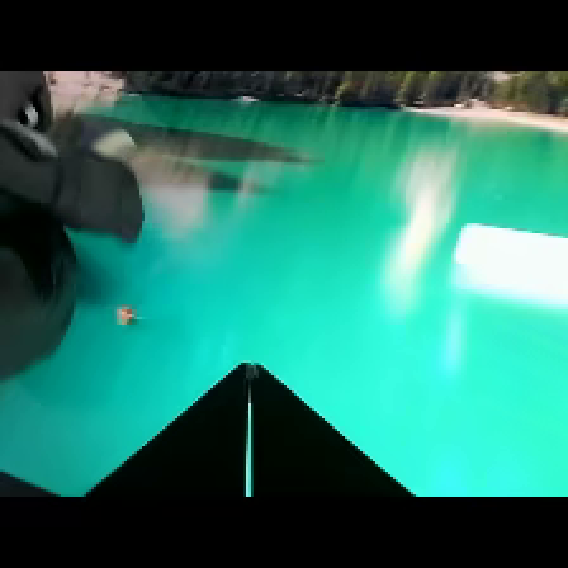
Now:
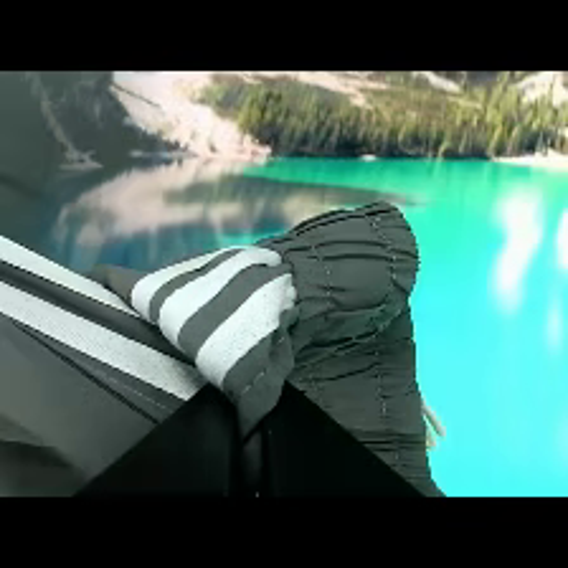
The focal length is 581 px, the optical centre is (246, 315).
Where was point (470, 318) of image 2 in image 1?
[372, 321]
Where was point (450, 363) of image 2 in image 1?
[342, 380]
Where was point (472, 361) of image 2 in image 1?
[371, 378]
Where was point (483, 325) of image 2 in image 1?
[388, 332]
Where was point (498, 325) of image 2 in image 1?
[407, 333]
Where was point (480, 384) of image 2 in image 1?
[379, 409]
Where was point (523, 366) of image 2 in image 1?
[435, 389]
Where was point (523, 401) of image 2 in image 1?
[432, 437]
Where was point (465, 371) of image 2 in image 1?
[361, 391]
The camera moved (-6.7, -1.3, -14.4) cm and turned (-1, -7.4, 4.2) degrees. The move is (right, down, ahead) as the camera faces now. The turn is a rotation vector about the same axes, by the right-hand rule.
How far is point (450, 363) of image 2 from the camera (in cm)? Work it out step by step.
Same point in image 1: (342, 380)
Lens distortion: small
With the camera's turn undone = (342, 380) rotated by (1, 7.4, -4.2) degrees = (425, 361)
Disparity in x = 425 - 450 = -25 px
Pixels from centre = 425 - 246 = 179 px
Depth = (focal length · move right - pixels from centre · move ahead) / disparity = (581 · (-6.7) - 179 · (-14.4)) / (-25) = (-3892.7 - (-2577.6)) / (-25) = -1315.1 / (-25) = 52.6 cm
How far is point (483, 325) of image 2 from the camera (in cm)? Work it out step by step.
Same point in image 1: (388, 332)
Lens distortion: small
With the camera's turn undone = (388, 332) rotated by (1, 7.4, -4.2) degrees = (471, 309)
Disparity in y = 309 - 325 = -16 px
Pixels from centre = 309 - 315 = -6 px
Depth = (focal length · move down - pixels from centre · move ahead) / disparity = (581 · (-1.3) - (-6) · (-14.4)) / (-16) = (-755.3 - 86.4) / (-16) = -841.7 / (-16) = 52.6 cm
